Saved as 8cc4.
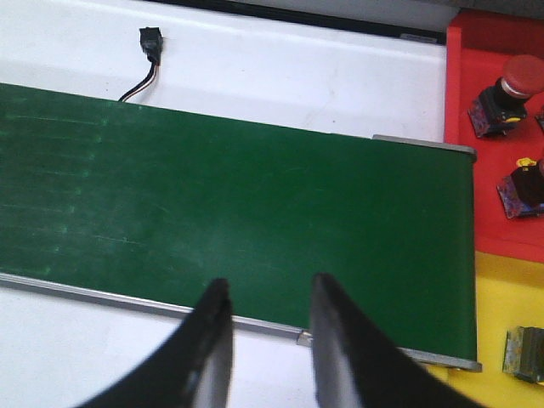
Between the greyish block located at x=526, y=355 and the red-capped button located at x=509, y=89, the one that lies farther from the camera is the red-capped button.
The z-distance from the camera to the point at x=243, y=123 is 32.5 centimetres.
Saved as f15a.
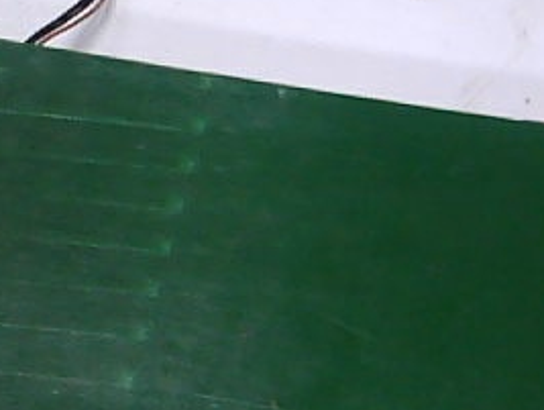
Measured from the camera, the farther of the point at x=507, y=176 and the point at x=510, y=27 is the point at x=510, y=27.
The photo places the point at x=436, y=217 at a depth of 31.1 centimetres.
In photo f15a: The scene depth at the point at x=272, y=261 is 30.8 centimetres.
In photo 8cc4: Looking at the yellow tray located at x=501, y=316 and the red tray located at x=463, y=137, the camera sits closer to the yellow tray.
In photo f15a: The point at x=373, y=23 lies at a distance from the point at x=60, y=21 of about 13.2 centimetres.
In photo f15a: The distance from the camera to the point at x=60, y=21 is 44.0 centimetres.
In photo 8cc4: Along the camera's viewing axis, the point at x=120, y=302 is 28.6 centimetres out.
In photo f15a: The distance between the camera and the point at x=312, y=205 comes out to 31.7 centimetres.
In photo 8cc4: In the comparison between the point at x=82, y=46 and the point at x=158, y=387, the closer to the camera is the point at x=158, y=387.
